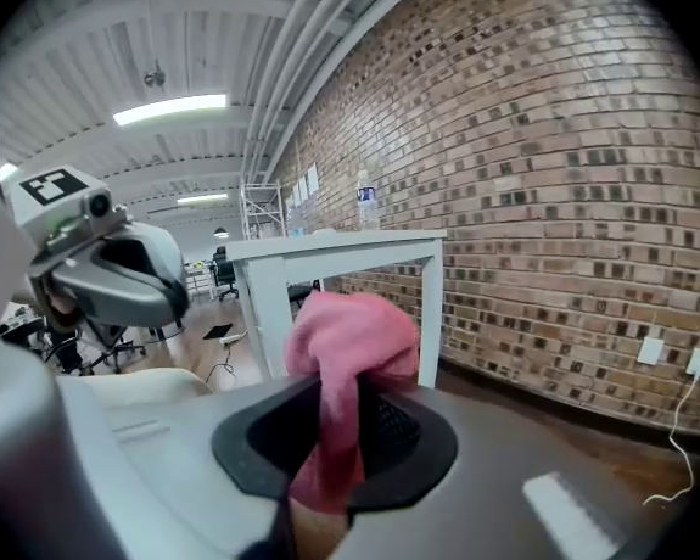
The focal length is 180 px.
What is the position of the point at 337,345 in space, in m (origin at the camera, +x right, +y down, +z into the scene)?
(-0.006, 0.032, 0.087)

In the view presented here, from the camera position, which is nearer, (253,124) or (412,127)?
(412,127)

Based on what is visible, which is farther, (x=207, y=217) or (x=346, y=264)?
(x=207, y=217)

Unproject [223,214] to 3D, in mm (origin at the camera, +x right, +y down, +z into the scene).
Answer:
(-3239, -1696, 4023)

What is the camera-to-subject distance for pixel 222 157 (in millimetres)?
2856

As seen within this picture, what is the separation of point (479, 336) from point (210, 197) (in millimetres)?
5192

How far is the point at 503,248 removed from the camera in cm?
60.5

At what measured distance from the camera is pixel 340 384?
0.269ft

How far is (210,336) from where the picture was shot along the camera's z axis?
1.57 m

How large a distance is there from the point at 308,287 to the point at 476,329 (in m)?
1.29

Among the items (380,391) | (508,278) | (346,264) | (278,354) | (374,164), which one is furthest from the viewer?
(374,164)

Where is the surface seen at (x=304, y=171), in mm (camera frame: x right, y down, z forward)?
(-499, -1236, 1880)

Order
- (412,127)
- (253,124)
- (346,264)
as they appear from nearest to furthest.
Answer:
(346,264), (412,127), (253,124)

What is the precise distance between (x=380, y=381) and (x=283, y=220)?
120.91 inches

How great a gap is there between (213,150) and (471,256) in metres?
4.26

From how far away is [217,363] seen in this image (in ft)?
3.67

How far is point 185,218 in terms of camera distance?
345.7 centimetres

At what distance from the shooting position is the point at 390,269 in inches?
45.18

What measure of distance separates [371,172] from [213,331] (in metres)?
2.15

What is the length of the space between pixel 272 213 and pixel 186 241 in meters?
2.80

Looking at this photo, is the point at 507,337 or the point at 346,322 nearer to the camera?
the point at 346,322

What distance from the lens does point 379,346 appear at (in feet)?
0.30

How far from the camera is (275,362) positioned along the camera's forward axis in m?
0.26
